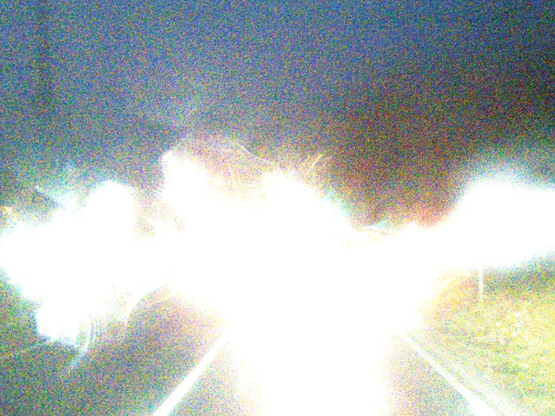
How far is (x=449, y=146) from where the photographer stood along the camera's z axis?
17.4m

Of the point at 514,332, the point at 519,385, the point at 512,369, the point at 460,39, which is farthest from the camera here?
the point at 460,39

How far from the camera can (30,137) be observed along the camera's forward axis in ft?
112

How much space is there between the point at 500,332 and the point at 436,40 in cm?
603

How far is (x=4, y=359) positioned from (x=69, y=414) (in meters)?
5.33

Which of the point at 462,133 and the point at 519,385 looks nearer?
the point at 519,385

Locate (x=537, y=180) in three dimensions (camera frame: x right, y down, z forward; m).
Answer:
(5.07, -0.51, 17.20)

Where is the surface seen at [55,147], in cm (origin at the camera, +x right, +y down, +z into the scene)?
(-836, -215, 3433)

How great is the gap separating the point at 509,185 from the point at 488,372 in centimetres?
993

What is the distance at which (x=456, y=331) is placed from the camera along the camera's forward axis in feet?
49.7

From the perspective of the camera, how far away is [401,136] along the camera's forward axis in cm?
1752

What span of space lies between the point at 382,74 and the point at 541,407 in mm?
10414

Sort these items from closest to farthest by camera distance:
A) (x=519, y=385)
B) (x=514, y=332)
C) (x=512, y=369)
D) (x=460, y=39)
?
(x=519, y=385) → (x=512, y=369) → (x=514, y=332) → (x=460, y=39)

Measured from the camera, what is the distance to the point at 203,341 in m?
13.8

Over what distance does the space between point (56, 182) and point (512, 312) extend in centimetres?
2363

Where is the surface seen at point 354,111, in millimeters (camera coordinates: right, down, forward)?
(1171, -1396, 13608)

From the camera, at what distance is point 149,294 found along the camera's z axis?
97.0 feet

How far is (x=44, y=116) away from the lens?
34170 millimetres

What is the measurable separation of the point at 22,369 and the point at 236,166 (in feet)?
13.8

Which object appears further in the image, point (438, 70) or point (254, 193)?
point (438, 70)

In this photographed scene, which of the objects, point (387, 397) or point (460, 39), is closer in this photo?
point (387, 397)

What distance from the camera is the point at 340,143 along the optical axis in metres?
13.8

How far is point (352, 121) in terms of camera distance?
13877mm
